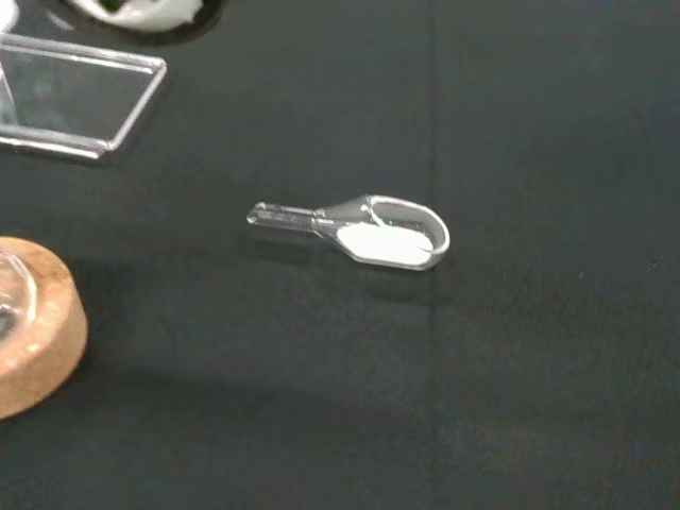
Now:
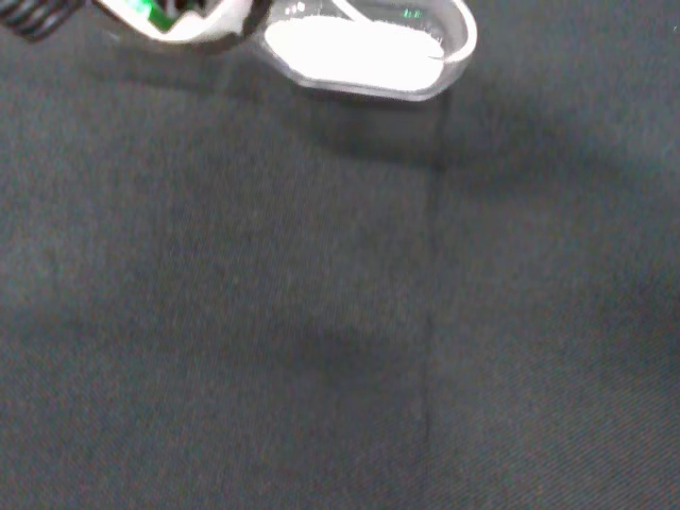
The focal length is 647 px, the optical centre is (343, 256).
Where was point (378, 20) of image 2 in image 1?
[395, 227]
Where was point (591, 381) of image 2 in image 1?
[515, 415]
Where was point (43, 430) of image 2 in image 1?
[250, 437]
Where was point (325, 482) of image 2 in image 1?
[390, 461]
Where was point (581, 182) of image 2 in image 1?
[507, 315]
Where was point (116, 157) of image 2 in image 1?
[263, 301]
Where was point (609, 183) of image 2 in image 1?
[522, 316]
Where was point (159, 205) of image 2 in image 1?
[289, 326]
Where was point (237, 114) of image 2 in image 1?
[323, 277]
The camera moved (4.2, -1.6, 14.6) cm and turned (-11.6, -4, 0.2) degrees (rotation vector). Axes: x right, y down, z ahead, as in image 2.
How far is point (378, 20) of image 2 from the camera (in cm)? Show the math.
Match in image 1: (395, 227)
Lens distortion: small
With the camera's turn undone = (395, 227) rotated by (11.6, 4, -0.2) degrees = (443, 92)
Parallax in y = 92 - 20 = 72 px
Pixels from centre = 92 - 256 = -164 px
Depth = (focal length * move down - pixels from centre * move ahead) / parallax = (647 * (-1.6) - (-164) * 14.6) / 72 = (-1035.2 - (-2394.4)) / 72 = 1359.2 / 72 = 18.9 cm
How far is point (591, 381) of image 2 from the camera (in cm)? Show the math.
Match in image 1: (515, 415)
Lens distortion: small
With the camera's turn undone = (515, 415) rotated by (11.6, 4, -0.2) degrees = (559, 282)
Parallax in y = 282 - 381 = -99 px
Pixels from centre = 282 - 256 = 26 px
Depth = (focal length * move down - pixels from centre * move ahead) / parallax = (647 * (-1.6) - 26 * 14.6) / (-99) = (-1035.2 - 379.6) / (-99) = -1414.8 / (-99) = 14.3 cm
